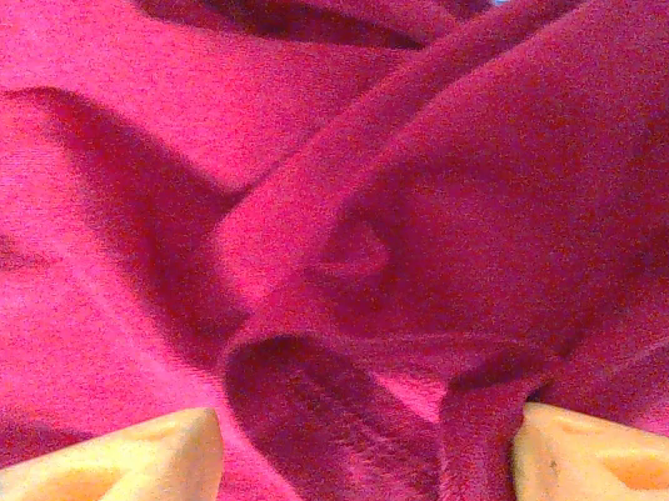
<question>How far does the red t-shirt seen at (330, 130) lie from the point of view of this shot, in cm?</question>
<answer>12.9 cm.</answer>
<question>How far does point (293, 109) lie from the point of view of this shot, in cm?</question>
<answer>13.6 cm.</answer>
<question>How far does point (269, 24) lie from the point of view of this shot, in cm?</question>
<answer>15.0 cm.</answer>
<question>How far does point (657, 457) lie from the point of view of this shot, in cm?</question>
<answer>6.9 cm.</answer>
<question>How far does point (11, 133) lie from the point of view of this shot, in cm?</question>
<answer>14.8 cm.</answer>
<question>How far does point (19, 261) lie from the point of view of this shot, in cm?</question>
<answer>15.2 cm.</answer>
